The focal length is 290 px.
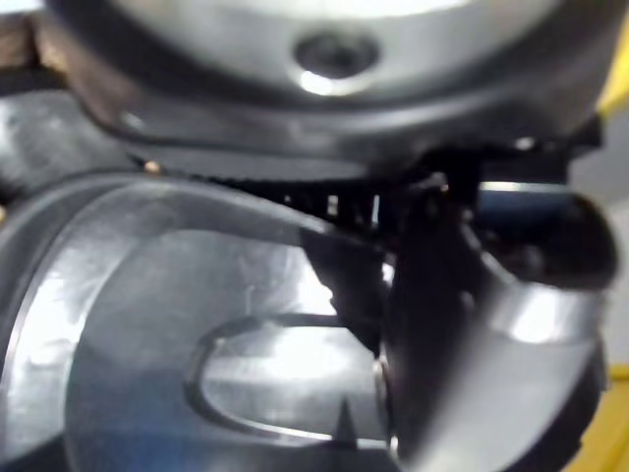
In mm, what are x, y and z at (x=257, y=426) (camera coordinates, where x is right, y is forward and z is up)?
(-36, 147, -87)

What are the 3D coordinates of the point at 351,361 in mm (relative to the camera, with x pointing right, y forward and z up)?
(11, 138, -52)

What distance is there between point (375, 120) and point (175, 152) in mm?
31

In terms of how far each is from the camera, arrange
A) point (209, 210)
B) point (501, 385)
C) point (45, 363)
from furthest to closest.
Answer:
point (45, 363)
point (209, 210)
point (501, 385)

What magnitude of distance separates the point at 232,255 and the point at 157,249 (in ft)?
0.092

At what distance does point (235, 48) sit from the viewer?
0.035 meters

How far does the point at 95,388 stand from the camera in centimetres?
15.4

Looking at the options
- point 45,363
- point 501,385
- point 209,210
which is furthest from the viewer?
point 45,363

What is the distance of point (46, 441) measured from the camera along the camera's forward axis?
0.142 metres

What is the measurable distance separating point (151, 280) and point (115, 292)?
0.049ft

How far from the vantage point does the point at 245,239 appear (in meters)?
0.110

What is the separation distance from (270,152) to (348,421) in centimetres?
15.1

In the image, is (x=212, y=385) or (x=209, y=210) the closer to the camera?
(x=209, y=210)

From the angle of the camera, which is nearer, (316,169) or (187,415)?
(316,169)

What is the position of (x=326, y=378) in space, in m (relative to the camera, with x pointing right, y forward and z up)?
(-0.001, 0.141, -0.061)

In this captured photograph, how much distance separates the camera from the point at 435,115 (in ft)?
0.123

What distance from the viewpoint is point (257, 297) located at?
121 mm

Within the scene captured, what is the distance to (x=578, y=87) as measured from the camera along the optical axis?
0.125 ft

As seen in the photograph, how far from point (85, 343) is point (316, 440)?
0.384 ft

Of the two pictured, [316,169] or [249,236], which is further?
[249,236]

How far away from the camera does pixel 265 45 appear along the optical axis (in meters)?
0.035

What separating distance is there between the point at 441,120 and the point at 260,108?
0.92 inches

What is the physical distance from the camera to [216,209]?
9.0 centimetres
